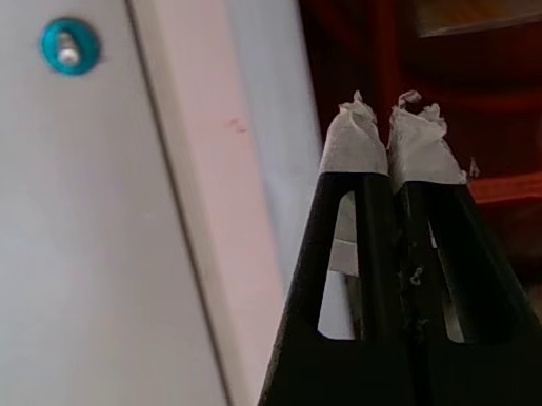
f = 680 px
distance from camera to the spot at (107, 255)?
674 mm
Give me the range from the camera to the spot at (114, 280).
685 mm
Camera-to-spot at (69, 37) range?
582 mm
What's the distance to the spot at (211, 239) from the camera position?
624 mm
